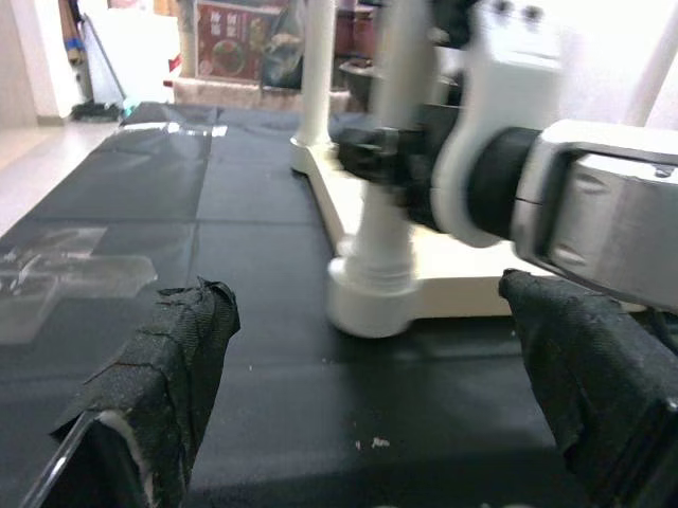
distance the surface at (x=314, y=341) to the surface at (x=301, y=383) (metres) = 0.03
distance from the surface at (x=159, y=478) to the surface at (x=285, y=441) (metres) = 0.14
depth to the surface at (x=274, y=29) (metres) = 1.13
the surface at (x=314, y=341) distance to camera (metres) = 0.26
